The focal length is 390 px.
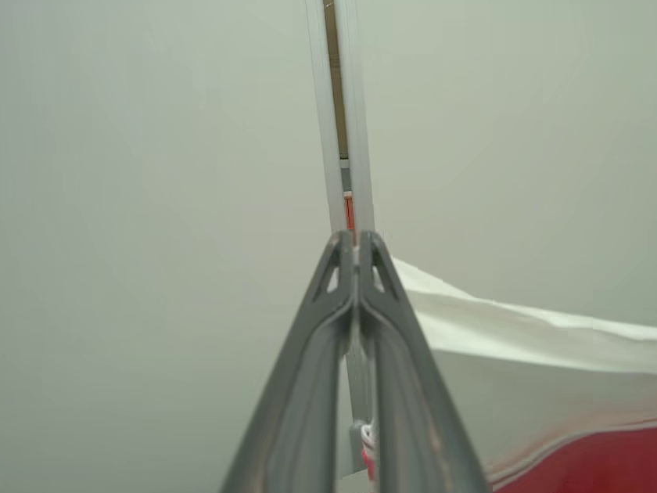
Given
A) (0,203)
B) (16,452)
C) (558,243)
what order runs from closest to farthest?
(0,203) < (16,452) < (558,243)

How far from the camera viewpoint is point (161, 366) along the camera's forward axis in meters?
0.685

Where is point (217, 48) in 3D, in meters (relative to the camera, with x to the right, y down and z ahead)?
(-0.186, -0.332, 0.619)

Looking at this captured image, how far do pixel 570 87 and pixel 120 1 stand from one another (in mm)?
894

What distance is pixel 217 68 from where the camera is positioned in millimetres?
625

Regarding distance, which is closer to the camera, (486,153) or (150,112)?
(150,112)

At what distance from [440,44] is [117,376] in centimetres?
84.4

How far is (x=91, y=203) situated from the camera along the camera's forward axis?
61.6 cm

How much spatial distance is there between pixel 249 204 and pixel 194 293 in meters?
0.183

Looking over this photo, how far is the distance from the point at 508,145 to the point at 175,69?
2.162 feet

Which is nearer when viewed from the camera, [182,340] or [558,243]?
[182,340]

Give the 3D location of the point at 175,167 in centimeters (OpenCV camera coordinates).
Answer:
(-25.5, -13.3, 63.6)

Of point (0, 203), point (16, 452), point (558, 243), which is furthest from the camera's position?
point (558, 243)

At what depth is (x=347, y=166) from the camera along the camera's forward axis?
70.8 cm

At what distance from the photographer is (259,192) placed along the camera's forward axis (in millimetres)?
675

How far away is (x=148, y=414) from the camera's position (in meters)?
0.693

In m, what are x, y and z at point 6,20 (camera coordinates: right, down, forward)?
(-0.485, -0.338, 0.544)

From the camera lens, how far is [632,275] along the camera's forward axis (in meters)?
0.933

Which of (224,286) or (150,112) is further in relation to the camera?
(224,286)

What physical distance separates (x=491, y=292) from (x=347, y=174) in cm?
41.2

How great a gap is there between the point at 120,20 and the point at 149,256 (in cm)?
38.0

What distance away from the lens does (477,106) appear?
74.8 cm

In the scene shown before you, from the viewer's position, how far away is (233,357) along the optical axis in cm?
71.3
